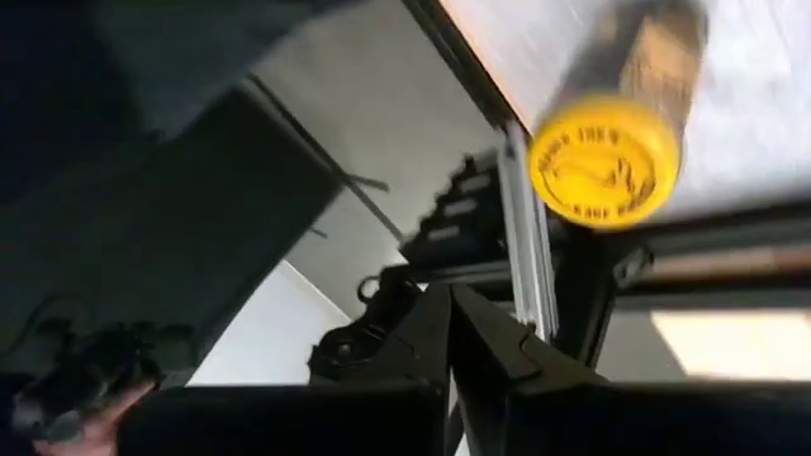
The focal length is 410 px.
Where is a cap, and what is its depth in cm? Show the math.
Position in the image: (603, 151)
Edge pixels: (604, 96), (604, 228)
Apparent size = 228 - 96 = 132 px
True size: about 4.8 cm
Depth = focal length * true size / apparent size = 410 * 4.8 / 132 = 14.9 cm
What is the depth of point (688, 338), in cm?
35.7
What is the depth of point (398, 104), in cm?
141.2
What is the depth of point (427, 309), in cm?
8.6
